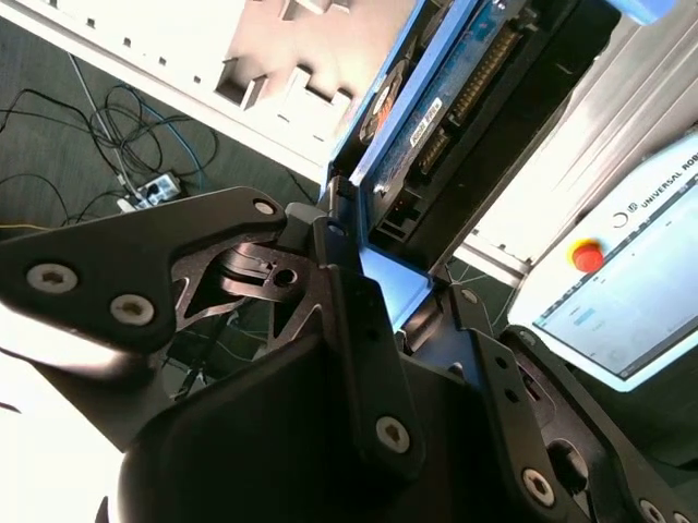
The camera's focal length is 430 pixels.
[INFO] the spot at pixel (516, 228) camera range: 514 mm
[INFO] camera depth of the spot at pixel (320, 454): 66 mm
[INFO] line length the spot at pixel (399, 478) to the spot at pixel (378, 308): 37 mm
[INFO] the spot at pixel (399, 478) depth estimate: 63 mm
